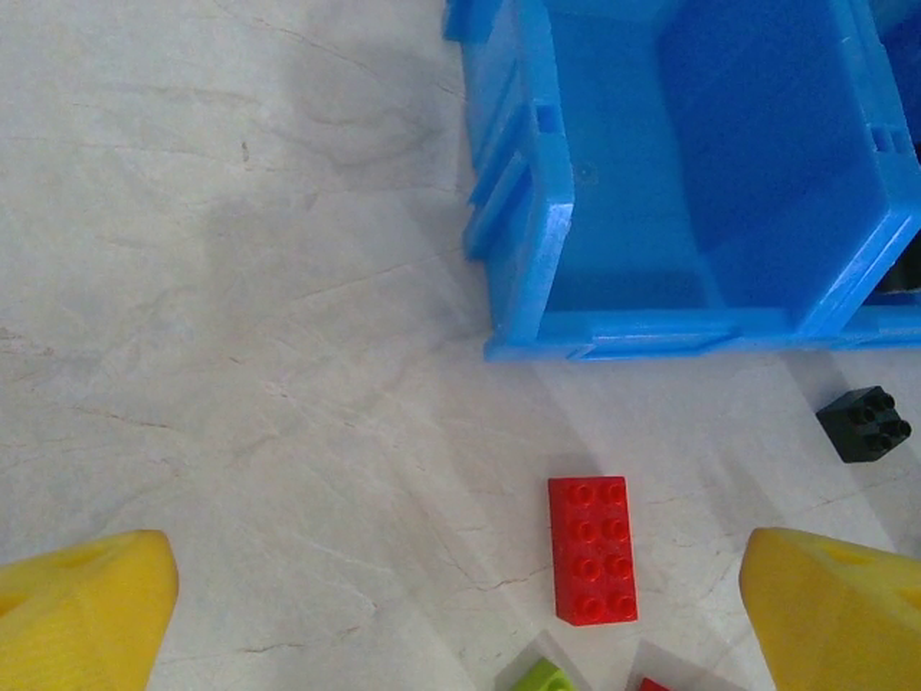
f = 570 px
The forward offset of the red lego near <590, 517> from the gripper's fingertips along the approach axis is 12.8 centimeters.
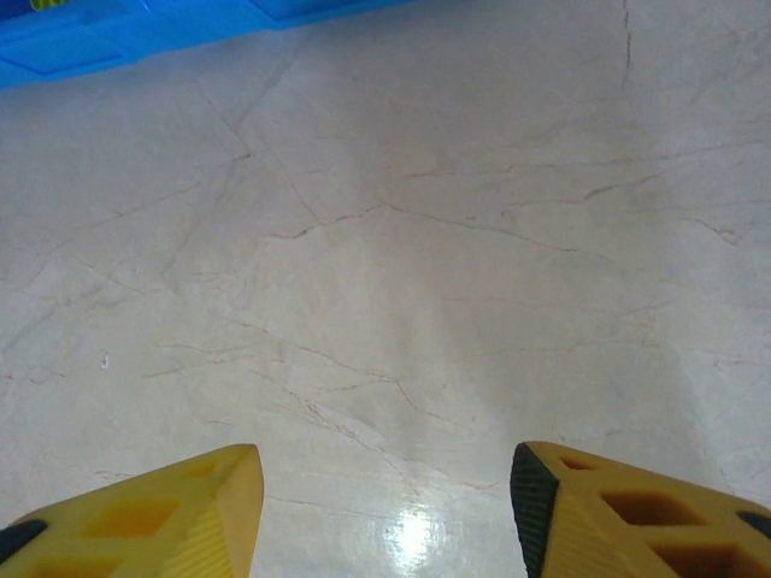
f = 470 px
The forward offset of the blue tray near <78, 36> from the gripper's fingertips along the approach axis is 18.8 centimeters.
